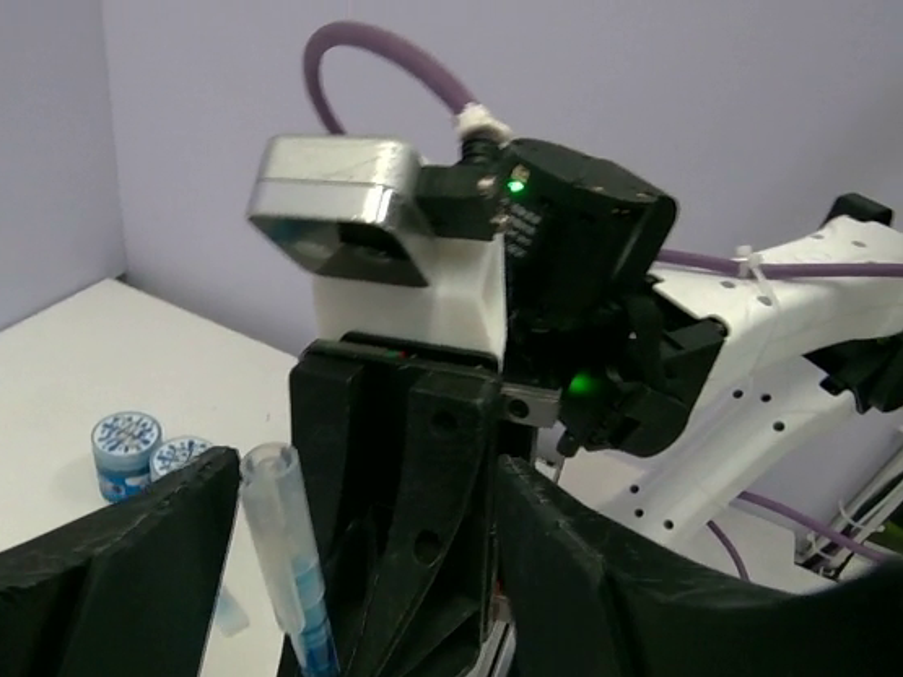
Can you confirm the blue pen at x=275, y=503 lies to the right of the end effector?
Nope.
